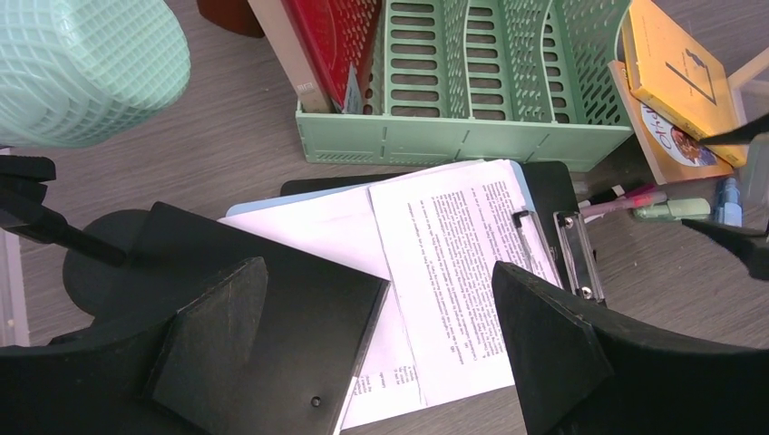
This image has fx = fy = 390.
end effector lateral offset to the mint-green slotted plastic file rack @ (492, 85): Right by 140 mm.
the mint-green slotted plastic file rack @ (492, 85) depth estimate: 488 mm.
